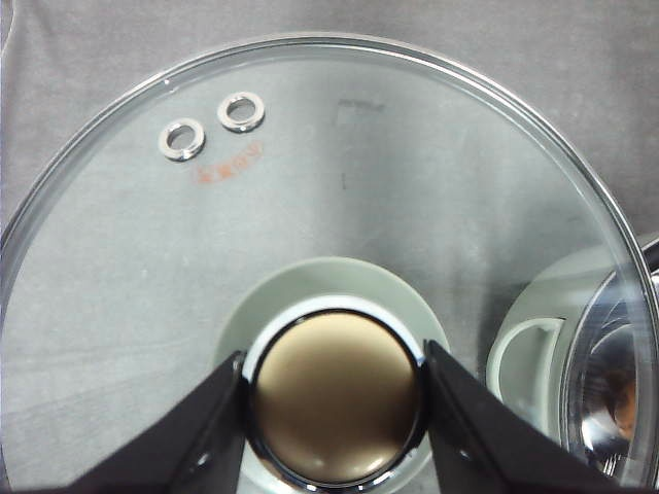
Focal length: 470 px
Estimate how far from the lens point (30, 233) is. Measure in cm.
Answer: Around 15.7 cm
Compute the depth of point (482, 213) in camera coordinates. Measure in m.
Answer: Around 0.415 m
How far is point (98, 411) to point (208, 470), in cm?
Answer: Around 37.3 cm
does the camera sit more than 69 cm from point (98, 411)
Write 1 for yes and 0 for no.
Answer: 0
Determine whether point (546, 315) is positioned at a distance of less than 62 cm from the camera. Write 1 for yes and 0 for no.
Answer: 1
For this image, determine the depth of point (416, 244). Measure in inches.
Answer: Around 17.1 in
